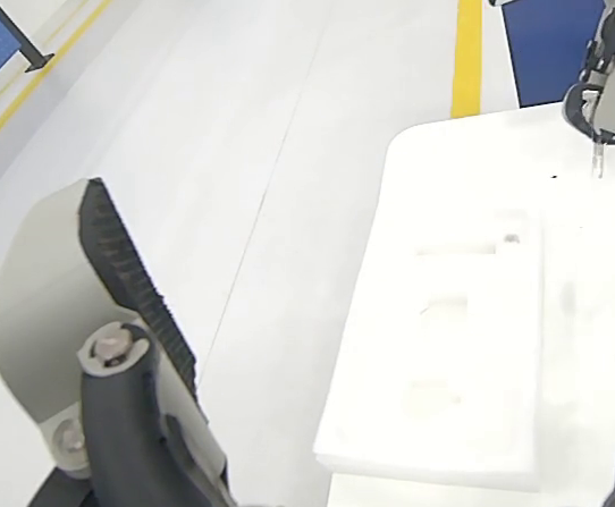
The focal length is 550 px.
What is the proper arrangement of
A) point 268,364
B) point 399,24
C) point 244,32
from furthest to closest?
point 244,32
point 399,24
point 268,364

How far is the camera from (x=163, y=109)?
2446 mm

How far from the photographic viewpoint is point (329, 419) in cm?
53.2

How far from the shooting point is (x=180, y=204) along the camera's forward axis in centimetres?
197.7

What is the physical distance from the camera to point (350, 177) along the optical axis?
68.27 inches

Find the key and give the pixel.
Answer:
(596, 163)

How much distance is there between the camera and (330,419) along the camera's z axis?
1.743 feet

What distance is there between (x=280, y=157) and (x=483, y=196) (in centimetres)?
133.2

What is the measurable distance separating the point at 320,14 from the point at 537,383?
7.694 ft

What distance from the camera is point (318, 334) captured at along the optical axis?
143.6 cm

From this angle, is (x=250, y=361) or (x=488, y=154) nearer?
(x=488, y=154)

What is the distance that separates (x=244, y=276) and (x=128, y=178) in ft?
2.681

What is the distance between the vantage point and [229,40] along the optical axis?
2.631 m

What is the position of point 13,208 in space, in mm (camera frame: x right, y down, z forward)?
(-1170, -188, 2401)

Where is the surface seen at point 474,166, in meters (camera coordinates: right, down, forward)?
(0.223, -0.116, 0.703)

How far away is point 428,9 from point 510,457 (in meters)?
2.119

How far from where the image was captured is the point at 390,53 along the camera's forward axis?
206.9cm

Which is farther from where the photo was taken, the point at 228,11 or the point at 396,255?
the point at 228,11
